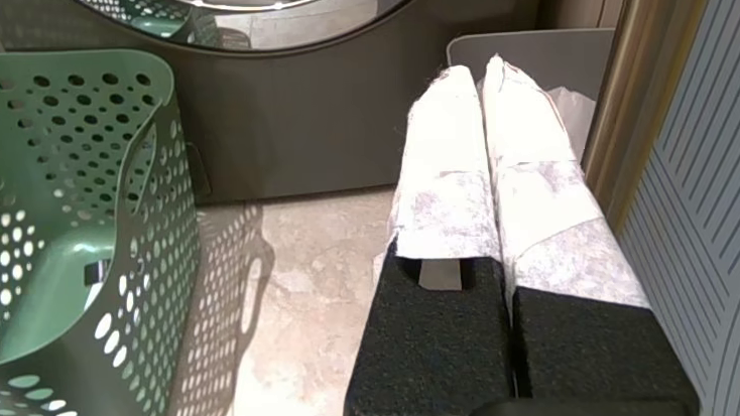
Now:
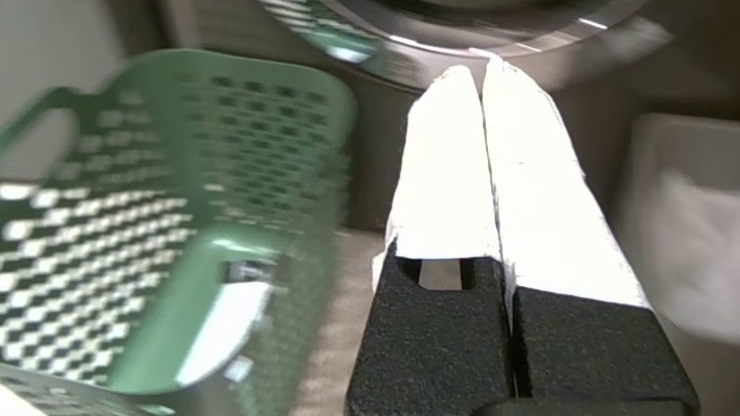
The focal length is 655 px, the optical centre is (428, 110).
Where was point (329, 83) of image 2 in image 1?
[150, 61]
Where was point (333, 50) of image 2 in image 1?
[147, 29]
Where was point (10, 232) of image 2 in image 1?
out of view
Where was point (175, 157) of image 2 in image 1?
[7, 168]
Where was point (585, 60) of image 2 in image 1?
out of view
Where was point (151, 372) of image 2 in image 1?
hidden
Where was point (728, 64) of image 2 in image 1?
out of view
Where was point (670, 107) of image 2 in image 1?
[471, 31]
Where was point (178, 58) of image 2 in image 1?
out of view
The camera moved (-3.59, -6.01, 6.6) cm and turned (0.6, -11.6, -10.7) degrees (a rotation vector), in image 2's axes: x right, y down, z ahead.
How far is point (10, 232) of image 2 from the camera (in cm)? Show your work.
Same point in image 1: out of view, so can't triangulate
Depth ≈ 60.0 cm
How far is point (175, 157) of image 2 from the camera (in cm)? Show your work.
Same point in image 1: (7, 168)
Lens distortion: small
With the camera's turn undone = (7, 168) rotated by (-0.6, 11.6, 10.7) degrees = (171, 109)
Shift in y = 109 − 157 = -48 px
Pixels from centre = 109 − 110 = -1 px
Depth = (focal length × move down − pixels from centre × move ahead) ÷ shift = (655 × (-6.01) − (-1) × 6.6) ÷ (-48) = (-3936.55 − (-6.6)) ÷ (-48) = -3929.95 ÷ (-48) = 81.9 cm
